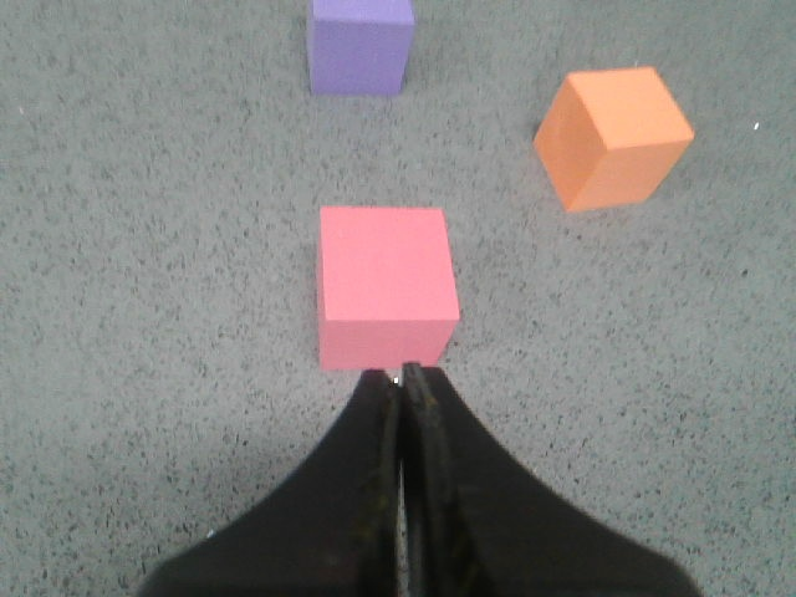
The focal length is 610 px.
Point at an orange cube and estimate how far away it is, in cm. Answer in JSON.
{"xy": [615, 131], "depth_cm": 34.7}
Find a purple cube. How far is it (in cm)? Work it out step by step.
Pixel: (357, 37)
Endpoints: (307, 47), (409, 47)
Apparent span = 409 - 307 = 102 px
Actual span ≈ 6.4 cm
Depth = focal length * actual span / apparent span = 610 * 6.4 / 102 = 38.3 cm
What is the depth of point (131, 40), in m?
0.407
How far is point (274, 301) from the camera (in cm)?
32.6
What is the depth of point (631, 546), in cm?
6.3
